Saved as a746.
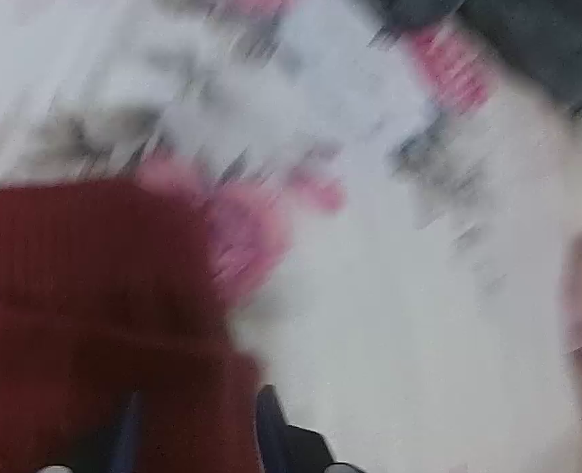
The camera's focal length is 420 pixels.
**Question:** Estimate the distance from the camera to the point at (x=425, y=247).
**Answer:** The camera is 297 mm from the point at (x=425, y=247).

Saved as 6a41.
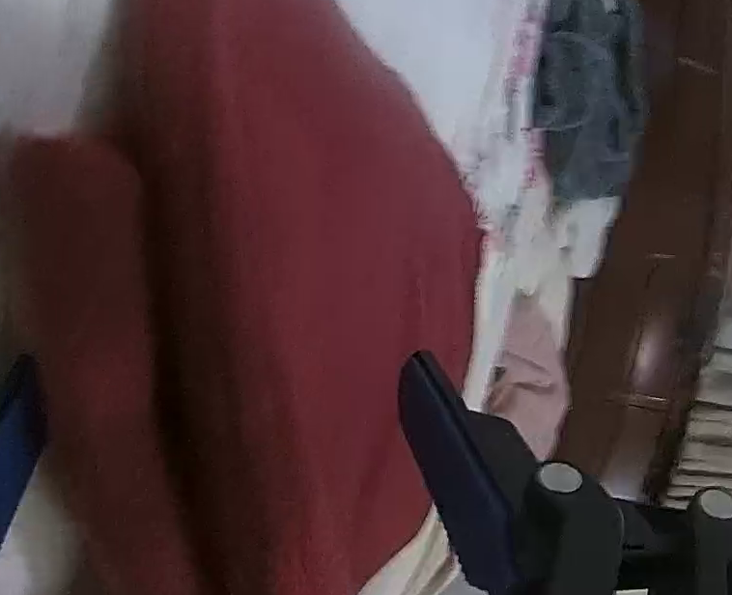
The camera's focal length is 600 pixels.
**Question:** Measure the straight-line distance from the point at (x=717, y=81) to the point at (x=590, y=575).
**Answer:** About 1738 mm apart.

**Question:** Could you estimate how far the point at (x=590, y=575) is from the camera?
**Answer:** Close to 58 mm.

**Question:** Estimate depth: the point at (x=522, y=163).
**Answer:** Depth: 755 mm.

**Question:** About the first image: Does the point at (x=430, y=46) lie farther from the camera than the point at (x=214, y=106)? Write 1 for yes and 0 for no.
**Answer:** 1

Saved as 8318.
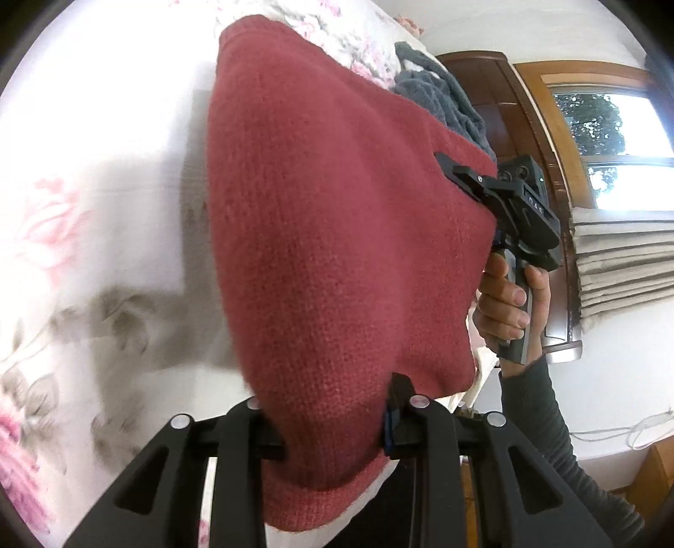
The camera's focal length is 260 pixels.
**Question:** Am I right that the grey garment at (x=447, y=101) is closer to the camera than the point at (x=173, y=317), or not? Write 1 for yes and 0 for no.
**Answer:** 0

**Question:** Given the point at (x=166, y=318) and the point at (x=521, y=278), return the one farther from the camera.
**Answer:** The point at (x=521, y=278) is the farther one.

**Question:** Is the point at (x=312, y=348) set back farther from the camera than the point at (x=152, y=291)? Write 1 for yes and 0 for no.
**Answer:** 0

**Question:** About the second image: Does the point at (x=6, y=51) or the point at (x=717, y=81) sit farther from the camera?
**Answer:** That would be the point at (x=717, y=81).

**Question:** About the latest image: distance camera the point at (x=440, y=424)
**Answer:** About 65 mm.

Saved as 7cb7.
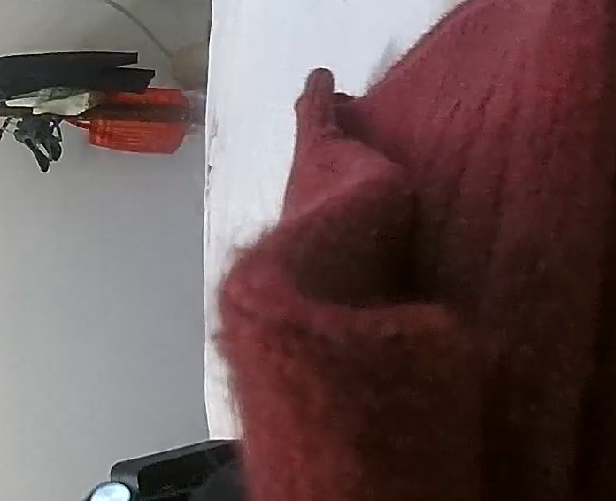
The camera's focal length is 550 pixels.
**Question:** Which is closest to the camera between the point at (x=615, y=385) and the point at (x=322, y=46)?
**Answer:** The point at (x=615, y=385) is nearer the lens.

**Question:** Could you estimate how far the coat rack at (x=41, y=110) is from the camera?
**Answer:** Looks like 2007 mm.

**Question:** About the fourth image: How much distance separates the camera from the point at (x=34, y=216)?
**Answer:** Roughly 2253 mm from the viewpoint.

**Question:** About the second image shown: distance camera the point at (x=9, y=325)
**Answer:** Looks like 102 mm.

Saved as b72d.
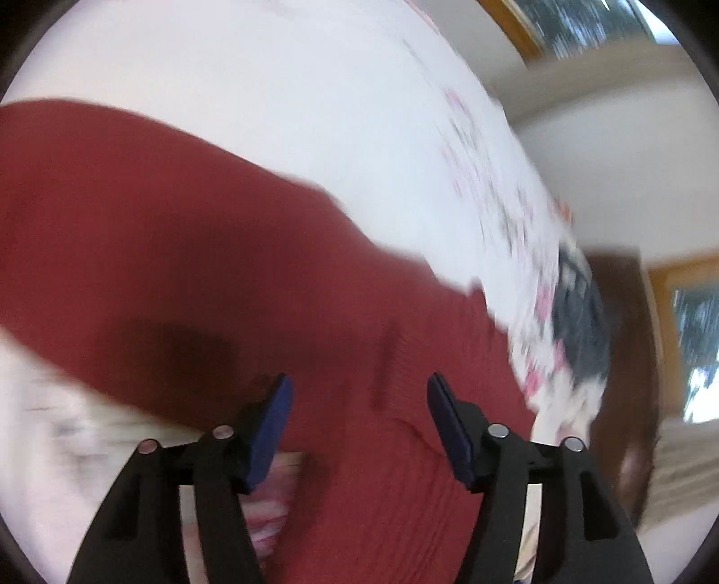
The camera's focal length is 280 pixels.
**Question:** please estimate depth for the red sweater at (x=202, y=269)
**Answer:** Its depth is about 129 mm.

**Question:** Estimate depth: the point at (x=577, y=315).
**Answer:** 678 mm or so.

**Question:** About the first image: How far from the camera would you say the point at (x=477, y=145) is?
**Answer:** Estimated at 371 mm.

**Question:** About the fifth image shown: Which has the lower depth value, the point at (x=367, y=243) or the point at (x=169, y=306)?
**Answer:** The point at (x=169, y=306) is closer to the camera.

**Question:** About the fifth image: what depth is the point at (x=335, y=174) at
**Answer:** Maybe 216 mm.

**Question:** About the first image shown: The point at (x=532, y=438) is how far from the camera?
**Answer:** Depth: 323 mm.

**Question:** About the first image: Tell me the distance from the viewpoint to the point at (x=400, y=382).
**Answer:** The camera is 256 mm from the point at (x=400, y=382).

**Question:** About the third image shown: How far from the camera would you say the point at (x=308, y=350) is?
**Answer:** About 77 mm.

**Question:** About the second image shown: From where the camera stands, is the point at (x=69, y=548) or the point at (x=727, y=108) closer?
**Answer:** That's the point at (x=69, y=548).

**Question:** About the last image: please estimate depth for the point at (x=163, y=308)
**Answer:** Maybe 112 mm.

